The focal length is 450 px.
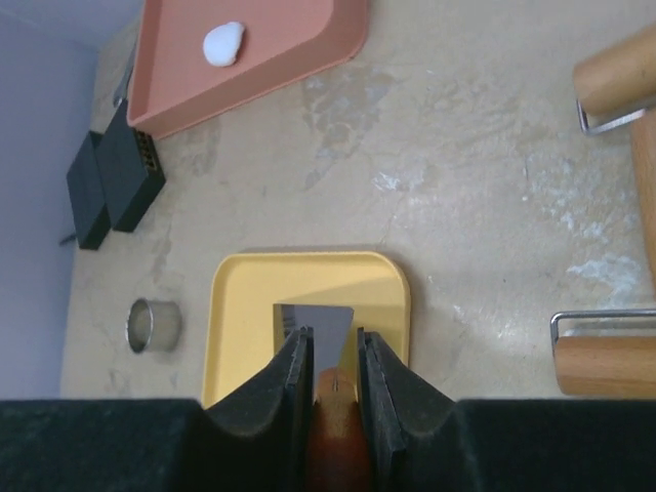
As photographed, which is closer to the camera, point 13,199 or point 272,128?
point 272,128

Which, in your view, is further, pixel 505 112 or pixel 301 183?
pixel 301 183

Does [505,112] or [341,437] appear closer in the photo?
[341,437]

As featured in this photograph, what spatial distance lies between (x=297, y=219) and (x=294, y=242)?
0.78 inches

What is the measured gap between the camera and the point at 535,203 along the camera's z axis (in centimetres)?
25.5

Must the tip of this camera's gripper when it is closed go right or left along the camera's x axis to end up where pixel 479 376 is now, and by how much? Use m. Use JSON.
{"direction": "right", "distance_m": 0.088}

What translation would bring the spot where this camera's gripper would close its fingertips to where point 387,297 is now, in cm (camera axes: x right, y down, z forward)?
(3.9, 0.8, 16.4)

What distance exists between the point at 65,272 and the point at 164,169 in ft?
1.073

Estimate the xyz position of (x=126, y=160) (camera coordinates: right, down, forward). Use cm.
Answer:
(-25.9, -11.0, 58.1)

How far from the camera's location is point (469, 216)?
28.2 cm

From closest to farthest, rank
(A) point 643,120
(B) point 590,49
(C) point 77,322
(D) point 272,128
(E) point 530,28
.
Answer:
(A) point 643,120 < (B) point 590,49 < (E) point 530,28 < (D) point 272,128 < (C) point 77,322

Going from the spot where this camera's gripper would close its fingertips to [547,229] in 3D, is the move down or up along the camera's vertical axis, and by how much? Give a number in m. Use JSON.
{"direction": "up", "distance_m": 0.038}

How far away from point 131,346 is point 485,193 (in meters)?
0.406

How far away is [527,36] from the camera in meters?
0.271

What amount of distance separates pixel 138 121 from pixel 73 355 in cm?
38.6

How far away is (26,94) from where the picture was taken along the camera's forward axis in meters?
0.728

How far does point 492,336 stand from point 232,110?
35.6 cm

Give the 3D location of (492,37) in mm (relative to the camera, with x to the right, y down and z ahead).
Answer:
(108, -136, 287)

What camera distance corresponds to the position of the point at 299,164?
395 millimetres

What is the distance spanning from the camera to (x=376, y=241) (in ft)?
1.076

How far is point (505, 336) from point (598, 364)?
0.061 meters

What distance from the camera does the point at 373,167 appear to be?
1.112 feet

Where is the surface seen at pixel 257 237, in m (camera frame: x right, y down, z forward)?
(-0.066, -0.008, 0.423)

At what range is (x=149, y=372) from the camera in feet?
1.722

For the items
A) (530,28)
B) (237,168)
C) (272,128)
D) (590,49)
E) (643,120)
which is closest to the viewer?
(643,120)

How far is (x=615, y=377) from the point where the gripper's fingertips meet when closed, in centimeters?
13.8

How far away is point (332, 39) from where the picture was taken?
353mm
